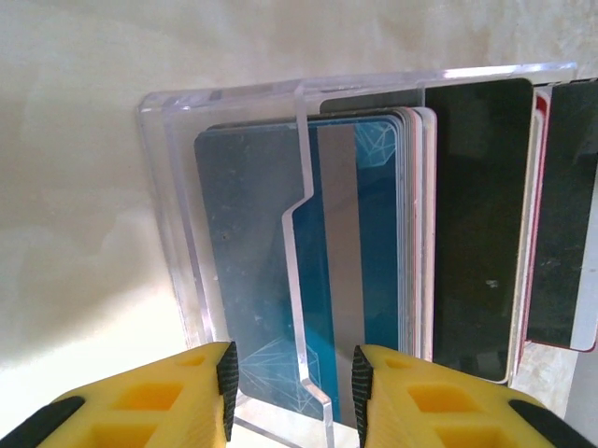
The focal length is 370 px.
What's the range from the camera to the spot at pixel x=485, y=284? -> 9.7 cm.
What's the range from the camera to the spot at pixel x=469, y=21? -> 18.2 cm.
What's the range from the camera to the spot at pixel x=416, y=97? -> 8.9 cm.
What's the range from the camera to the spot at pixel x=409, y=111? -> 7.9 cm.
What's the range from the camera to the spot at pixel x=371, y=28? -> 14.1 cm.
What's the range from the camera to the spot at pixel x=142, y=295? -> 10.5 cm.
